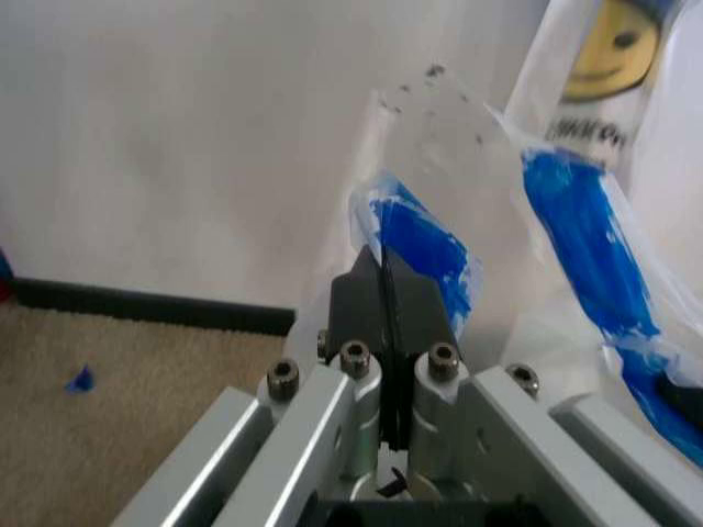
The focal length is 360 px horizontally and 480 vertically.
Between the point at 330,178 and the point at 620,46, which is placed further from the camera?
the point at 330,178

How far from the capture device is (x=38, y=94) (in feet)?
1.34

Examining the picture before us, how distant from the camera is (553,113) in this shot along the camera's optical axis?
361 mm

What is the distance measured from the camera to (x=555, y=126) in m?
0.38

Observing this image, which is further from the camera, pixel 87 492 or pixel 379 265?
pixel 87 492

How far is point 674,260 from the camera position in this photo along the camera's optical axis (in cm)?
53.1

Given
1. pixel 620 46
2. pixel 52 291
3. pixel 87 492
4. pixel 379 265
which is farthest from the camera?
pixel 52 291

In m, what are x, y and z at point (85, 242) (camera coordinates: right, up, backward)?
(-0.392, 0.028, -0.523)

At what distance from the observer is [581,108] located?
1.253 ft

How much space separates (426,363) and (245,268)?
0.48 meters

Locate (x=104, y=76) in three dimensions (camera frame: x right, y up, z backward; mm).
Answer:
(-276, 161, -398)

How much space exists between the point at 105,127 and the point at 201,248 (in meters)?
0.16

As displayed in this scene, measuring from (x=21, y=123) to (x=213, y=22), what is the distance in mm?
268

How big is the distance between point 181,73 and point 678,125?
0.58 metres

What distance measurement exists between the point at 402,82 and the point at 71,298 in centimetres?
58.1

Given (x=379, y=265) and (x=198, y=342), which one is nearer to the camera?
(x=379, y=265)

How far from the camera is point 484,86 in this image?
40.4 cm

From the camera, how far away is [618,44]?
0.35m

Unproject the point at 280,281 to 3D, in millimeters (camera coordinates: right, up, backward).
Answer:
(-108, -17, -558)

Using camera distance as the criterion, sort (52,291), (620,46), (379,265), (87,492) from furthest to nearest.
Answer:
(52,291)
(87,492)
(620,46)
(379,265)

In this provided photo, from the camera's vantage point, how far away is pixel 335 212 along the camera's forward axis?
19.39 inches

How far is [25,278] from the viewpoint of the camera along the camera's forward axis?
0.57m

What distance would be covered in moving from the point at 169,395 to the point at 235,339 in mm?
117
